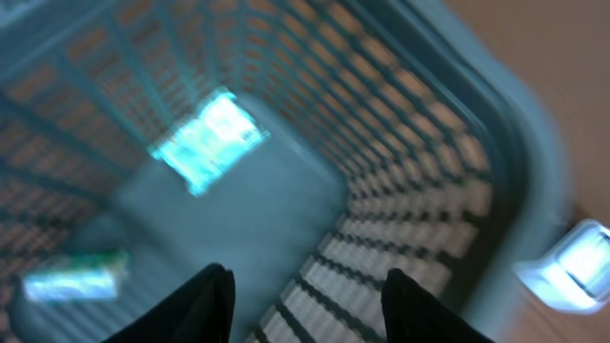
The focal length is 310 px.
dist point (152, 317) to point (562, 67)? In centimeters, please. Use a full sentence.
distance from point (152, 317) to point (562, 67) is roughly 52.4 cm
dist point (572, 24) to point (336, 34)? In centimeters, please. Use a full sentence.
distance from point (572, 24) to point (336, 34) is roughly 32.7 cm
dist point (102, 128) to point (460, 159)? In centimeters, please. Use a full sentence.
distance from point (102, 128) to point (460, 159) is roughly 28.8 cm
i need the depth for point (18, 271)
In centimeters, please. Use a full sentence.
Point (18, 271) lies at roughly 29.6 cm from the camera.
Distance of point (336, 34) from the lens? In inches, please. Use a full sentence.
The distance between the lens and point (336, 34) is 9.3 in.
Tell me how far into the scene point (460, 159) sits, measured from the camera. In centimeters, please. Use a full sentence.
The range from the camera to point (460, 159) is 24.1 cm.
